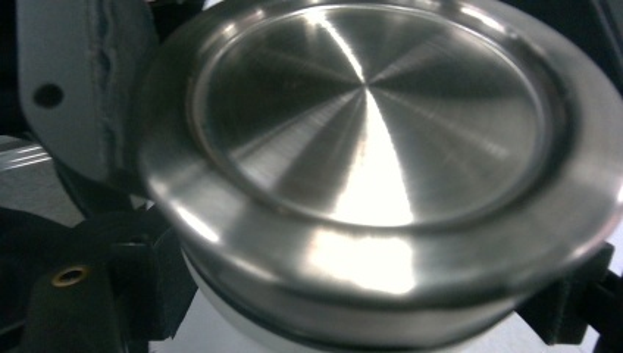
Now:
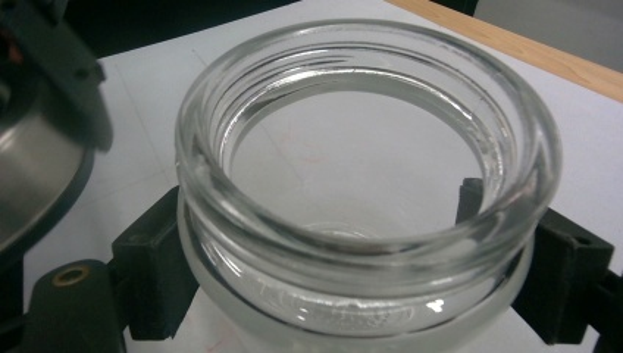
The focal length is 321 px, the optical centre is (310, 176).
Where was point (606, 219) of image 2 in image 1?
out of view
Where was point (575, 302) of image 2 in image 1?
on the gripper
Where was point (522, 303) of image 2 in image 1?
on the gripper
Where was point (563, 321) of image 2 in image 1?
on the gripper
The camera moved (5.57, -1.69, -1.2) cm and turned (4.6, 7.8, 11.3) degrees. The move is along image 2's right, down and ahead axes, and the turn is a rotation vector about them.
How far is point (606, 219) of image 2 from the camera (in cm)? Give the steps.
Same point in image 1: out of view, so can't triangulate
Depth ~ 22.1 cm
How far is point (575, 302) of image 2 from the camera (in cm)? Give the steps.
Same point in image 1: it moves with the camera, so can't triangulate
Depth ~ 6.8 cm
